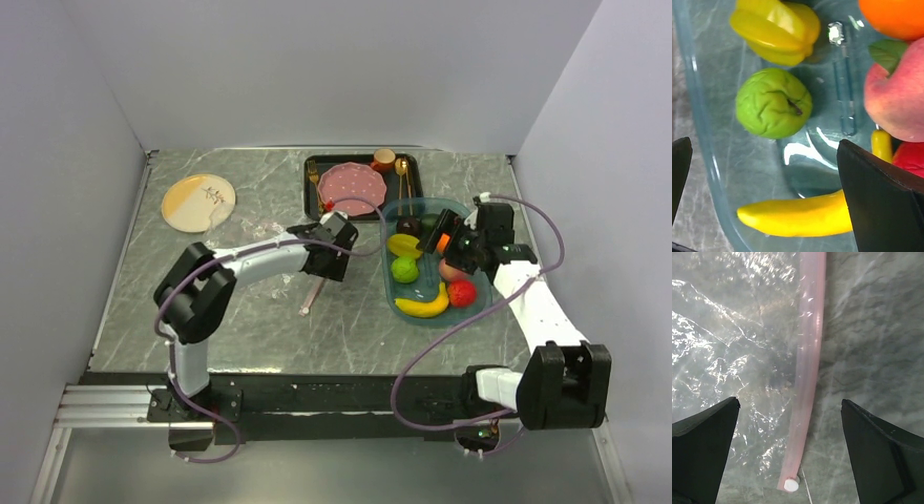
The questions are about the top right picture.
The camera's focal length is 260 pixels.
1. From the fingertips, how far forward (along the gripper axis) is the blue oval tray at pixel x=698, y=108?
The fingertips would come level with the blue oval tray at pixel x=698, y=108 after a forward move of 0.150 m.
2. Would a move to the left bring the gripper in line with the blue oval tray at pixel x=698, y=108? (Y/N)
Y
